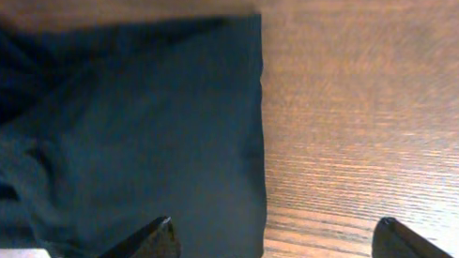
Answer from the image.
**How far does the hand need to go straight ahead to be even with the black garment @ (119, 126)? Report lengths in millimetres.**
approx. 135 mm

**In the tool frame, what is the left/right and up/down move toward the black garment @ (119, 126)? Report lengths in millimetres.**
left by 118 mm and down by 27 mm

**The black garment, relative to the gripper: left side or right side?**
left

